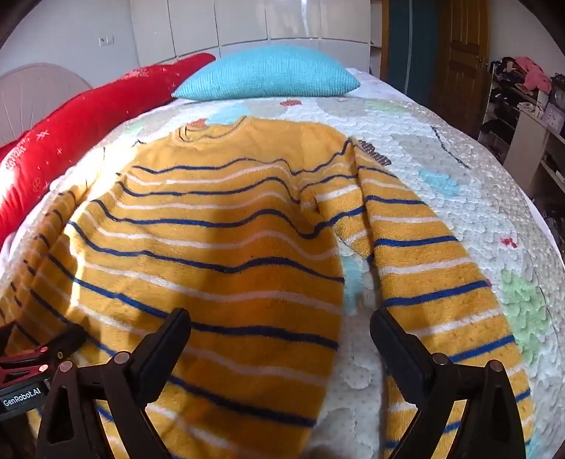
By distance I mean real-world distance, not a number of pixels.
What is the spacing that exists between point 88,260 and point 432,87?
344.7cm

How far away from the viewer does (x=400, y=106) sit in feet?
1.298

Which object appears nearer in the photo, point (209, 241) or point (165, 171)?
point (209, 241)

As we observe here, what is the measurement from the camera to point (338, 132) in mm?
261

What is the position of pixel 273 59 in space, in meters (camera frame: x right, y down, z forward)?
(-0.020, -0.390, 0.415)

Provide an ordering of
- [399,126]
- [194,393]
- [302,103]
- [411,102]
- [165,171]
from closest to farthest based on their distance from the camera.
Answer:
[194,393]
[165,171]
[399,126]
[302,103]
[411,102]

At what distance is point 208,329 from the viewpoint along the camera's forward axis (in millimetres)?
114

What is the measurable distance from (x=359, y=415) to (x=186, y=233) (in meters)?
0.173

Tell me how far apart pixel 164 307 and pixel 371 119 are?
388 mm

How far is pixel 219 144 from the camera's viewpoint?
285 millimetres

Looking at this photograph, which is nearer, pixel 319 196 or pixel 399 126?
pixel 319 196

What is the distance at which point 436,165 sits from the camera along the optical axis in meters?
0.242

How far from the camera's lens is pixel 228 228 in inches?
6.70

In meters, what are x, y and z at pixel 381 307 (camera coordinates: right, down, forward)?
(0.063, 0.048, 0.129)

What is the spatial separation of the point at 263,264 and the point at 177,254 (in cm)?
7.3

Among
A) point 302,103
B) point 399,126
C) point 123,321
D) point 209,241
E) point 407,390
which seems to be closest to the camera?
point 407,390

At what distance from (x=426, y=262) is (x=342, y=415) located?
10.9 centimetres

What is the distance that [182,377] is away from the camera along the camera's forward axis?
0.306 ft

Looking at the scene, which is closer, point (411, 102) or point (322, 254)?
point (322, 254)

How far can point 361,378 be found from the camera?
99 millimetres

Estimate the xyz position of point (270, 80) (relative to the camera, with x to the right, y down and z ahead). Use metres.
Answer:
(-0.027, -0.335, 0.432)

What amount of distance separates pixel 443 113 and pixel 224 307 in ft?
10.170

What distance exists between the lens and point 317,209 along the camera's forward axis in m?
0.166
